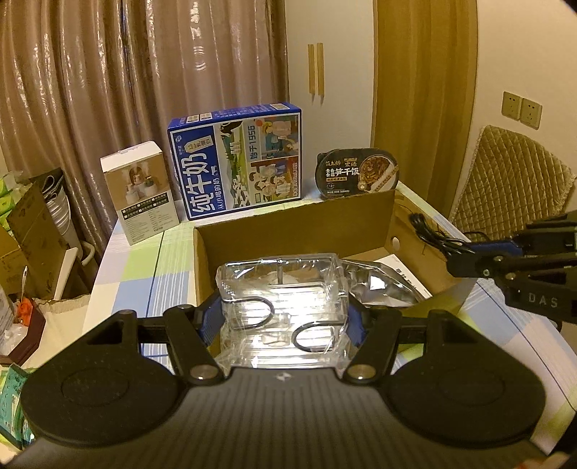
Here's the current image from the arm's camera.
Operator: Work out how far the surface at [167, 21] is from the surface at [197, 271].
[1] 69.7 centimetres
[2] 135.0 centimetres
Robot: [2]
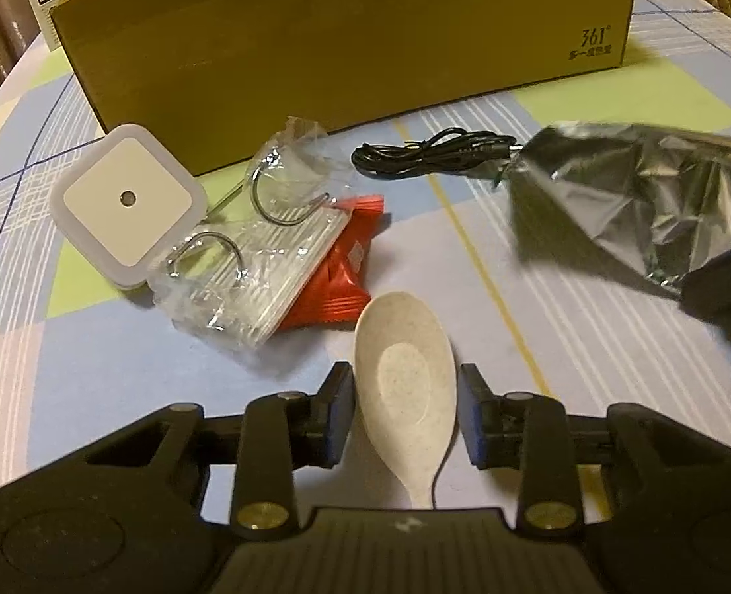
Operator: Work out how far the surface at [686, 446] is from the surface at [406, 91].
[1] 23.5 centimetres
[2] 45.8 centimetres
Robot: [1]
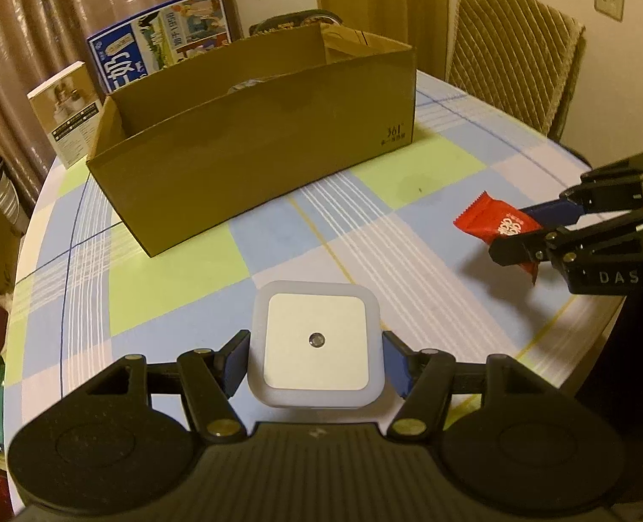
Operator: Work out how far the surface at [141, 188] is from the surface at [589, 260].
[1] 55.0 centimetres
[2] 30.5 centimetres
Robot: [2]
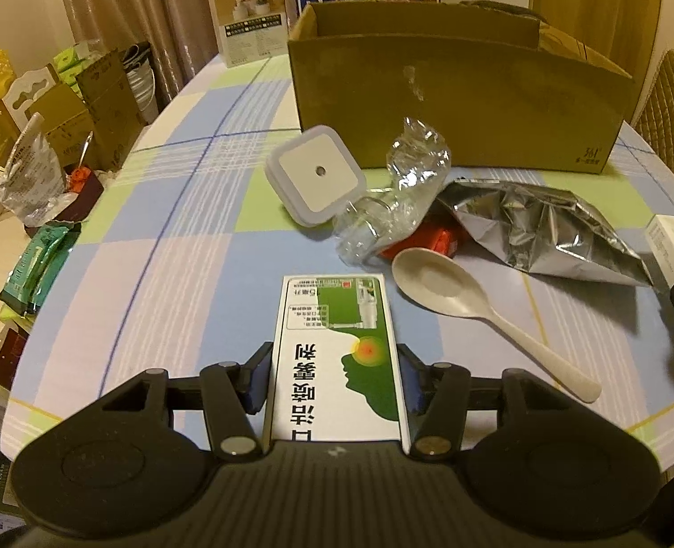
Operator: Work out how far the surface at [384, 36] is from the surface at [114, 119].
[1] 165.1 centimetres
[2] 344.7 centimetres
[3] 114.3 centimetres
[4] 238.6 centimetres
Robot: [3]
